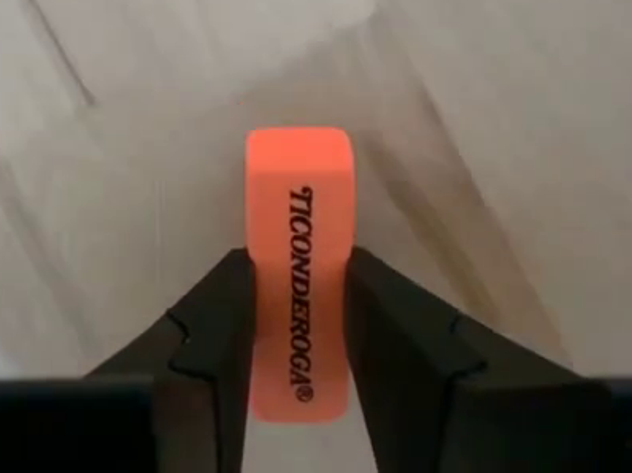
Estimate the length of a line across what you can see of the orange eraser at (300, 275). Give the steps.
Actual size ≈ 5.6 cm
Edges: (300, 129), (300, 421)
Size in pixels = 421 − 129 = 292 px
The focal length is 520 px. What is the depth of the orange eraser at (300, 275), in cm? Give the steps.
Depth = focal length × actual size / size in pixels = 520 × 5.6 / 292 = 10.0 cm
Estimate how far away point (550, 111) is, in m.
0.111
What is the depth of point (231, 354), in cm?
6.5
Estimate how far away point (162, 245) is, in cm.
12.0
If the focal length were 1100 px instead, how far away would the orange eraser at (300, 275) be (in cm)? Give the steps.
Depth = focal length × actual size / size in pixels = 1100 × 5.6 / 292 = 21.1 cm
